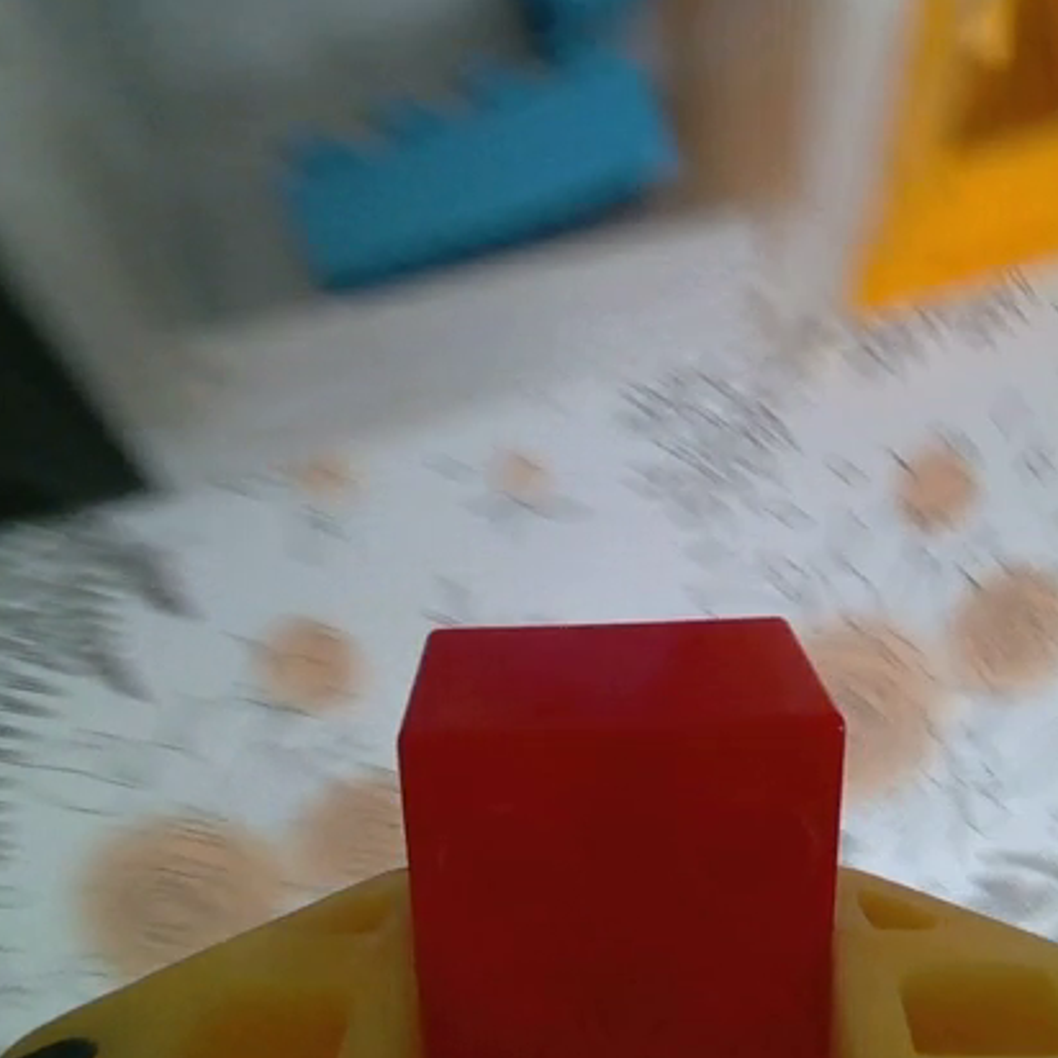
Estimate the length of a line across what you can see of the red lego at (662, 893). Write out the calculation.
Real size: about 3.0 cm
Edge pixels: (412, 893), (833, 893)
Size in the image = 833 - 412 = 421 px
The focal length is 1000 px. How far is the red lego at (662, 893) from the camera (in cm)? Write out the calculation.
Depth = focal length * real size / size in the image = 1000 * 3.0 / 421 = 7.1 cm
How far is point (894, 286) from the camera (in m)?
0.176
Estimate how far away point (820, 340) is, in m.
0.211
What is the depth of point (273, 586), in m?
0.201
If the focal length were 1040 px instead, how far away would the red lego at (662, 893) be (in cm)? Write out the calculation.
Depth = focal length * real size / size in the image = 1040 * 3.0 / 421 = 7.4 cm
